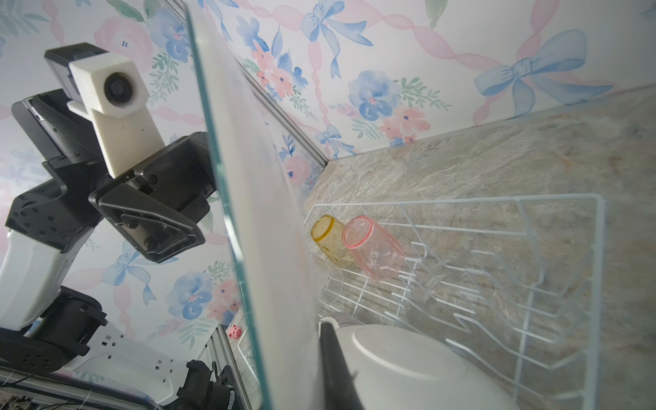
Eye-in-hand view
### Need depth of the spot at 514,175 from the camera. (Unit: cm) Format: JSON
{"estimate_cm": 37.5}

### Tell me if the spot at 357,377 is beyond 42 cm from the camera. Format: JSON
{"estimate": false}

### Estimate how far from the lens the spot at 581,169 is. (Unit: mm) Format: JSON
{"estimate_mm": 314}

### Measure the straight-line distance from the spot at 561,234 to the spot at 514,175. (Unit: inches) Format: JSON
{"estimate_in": 4.7}

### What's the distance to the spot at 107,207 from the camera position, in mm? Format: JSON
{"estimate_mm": 161}

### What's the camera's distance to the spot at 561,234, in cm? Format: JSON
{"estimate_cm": 28.9}

